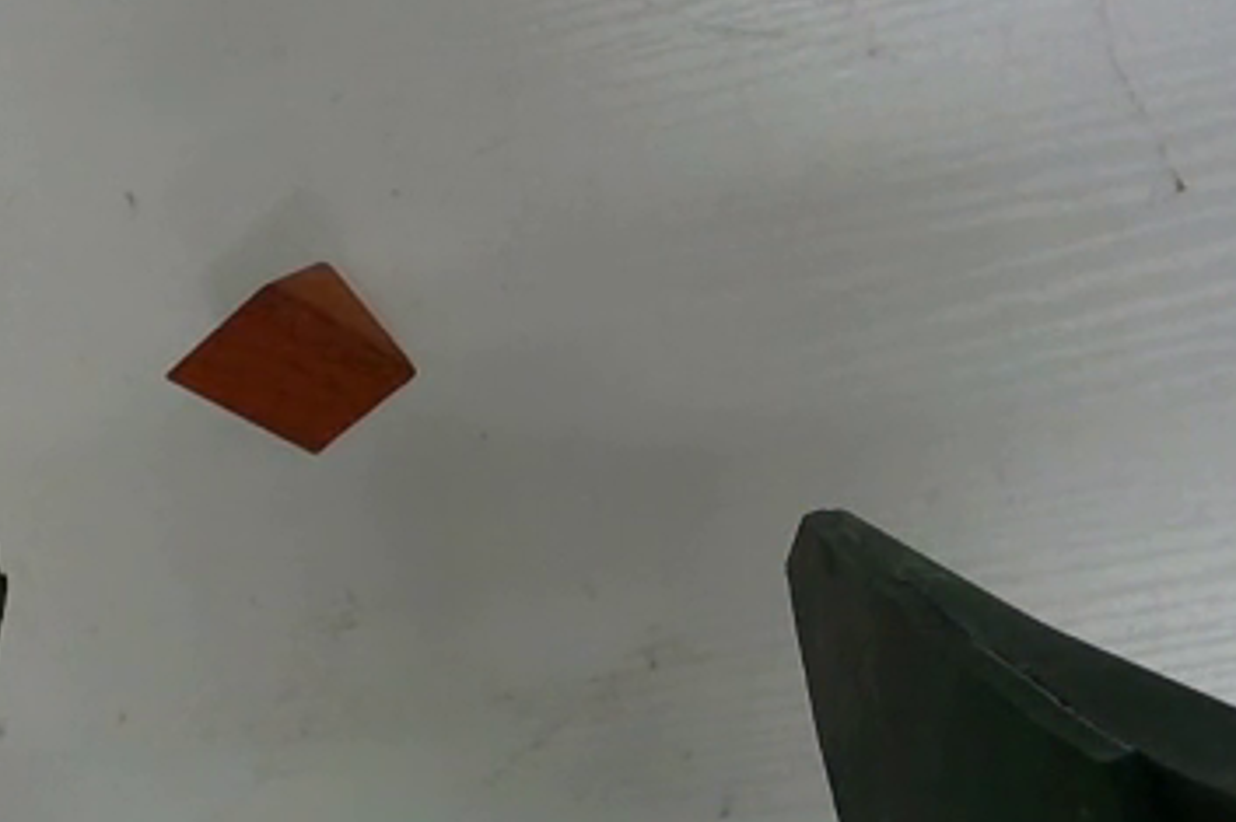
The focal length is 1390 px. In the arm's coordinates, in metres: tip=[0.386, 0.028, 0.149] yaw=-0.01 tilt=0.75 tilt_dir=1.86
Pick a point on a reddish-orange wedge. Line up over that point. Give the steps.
Reddish-orange wedge: pixel (292, 362)
Going straight down, the gripper lands at: (586, 366)
Gap right in the picture ≈ -0.053 m
Gap up in the picture ≈ 0.001 m
Picture right, in the arm's axes = (cos(yaw), sin(yaw)) = (cos(-0.01), sin(-0.01)) = (1.000, -0.010)
Picture up, in the arm's axes = (-sin(yaw), cos(yaw)) = (0.010, 1.000)
Move = gap right * picture right + gap up * picture up = -0.053 * (1.000, -0.010) + 0.001 * (0.010, 1.000) = (-0.053, 0.002) m
Target = tip + move = (0.386, 0.028) + (-0.053, 0.002) = (0.333, 0.030) m
Distance to move = sqrt((-0.053)^2 + 0.002^2) = 0.053 m
Lined up before moving (within 0.02 m)? 0.053 >= 0.02, so no
